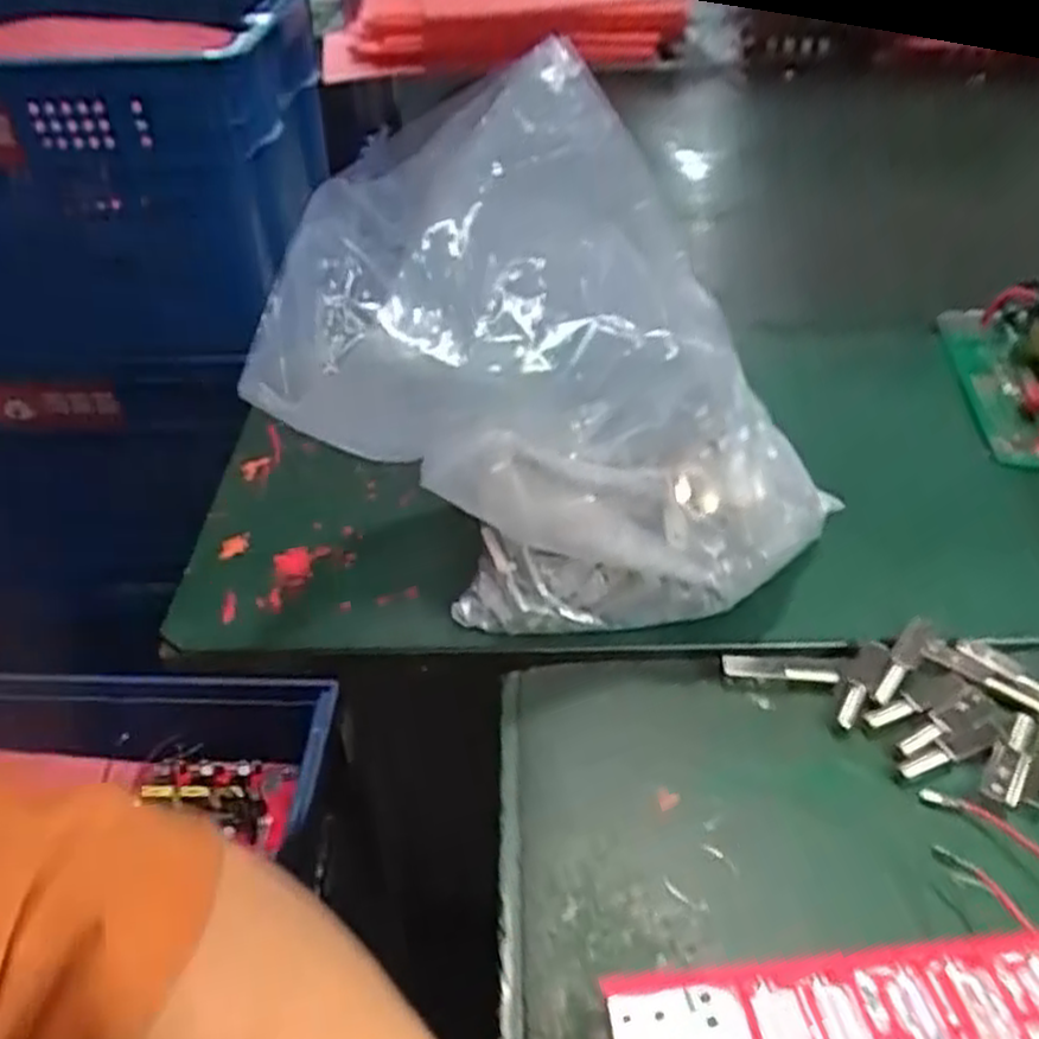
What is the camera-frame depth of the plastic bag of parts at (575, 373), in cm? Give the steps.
Opposite edges: (375, 139), (658, 626)
Physical size parallel to the image plane ≈ 25.3 cm
Size in pixels = √((658 − 375)² + (626 − 139)²) = 563 px
Focal length ≈ 890 px
Distance from the camera = focal length × physical size / size in pixels = 890 × 25.3 / 563 = 40.0 cm
